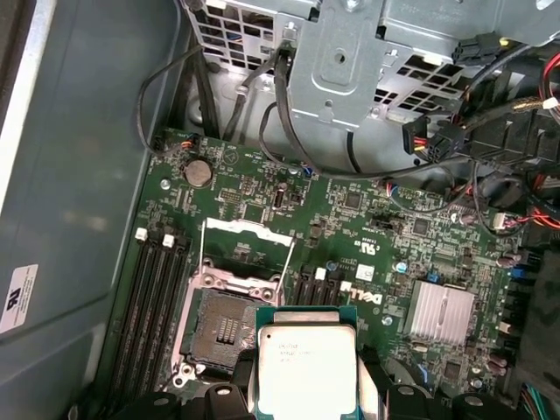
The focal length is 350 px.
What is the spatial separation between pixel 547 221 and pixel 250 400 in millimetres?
242

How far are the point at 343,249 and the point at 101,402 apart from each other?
0.727 ft

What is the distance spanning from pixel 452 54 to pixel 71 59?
0.198 meters

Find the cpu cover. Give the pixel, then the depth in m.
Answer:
[248,227], 0.271 m

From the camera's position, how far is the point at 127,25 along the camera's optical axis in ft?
0.638

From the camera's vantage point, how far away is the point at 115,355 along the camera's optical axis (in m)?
0.266

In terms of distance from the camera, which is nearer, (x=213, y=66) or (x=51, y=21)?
(x=51, y=21)

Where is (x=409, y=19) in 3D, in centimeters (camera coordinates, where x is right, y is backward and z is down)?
(7.4, -19.4, -11.0)

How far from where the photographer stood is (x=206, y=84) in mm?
278

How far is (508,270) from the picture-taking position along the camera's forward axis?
0.915 feet

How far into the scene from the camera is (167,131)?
0.890 ft

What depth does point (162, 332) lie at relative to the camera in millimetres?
265

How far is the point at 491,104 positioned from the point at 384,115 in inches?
3.95

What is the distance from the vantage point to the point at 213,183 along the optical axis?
0.892ft

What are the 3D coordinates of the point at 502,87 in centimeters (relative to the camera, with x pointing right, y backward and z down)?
(13.0, -19.9, -7.4)

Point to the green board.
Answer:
(351, 227)

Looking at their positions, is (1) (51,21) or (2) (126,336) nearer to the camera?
(1) (51,21)

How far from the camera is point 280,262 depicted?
0.273 metres

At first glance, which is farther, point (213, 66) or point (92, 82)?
point (213, 66)
